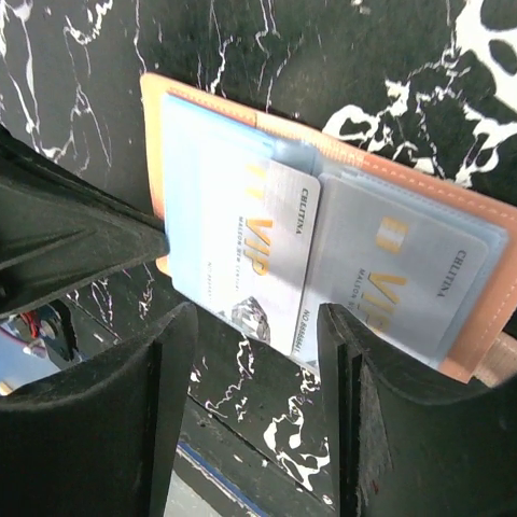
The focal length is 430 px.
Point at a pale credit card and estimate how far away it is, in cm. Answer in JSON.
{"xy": [394, 264], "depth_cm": 13.6}
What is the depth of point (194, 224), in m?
0.183
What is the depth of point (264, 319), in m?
0.186
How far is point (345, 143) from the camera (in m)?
0.138
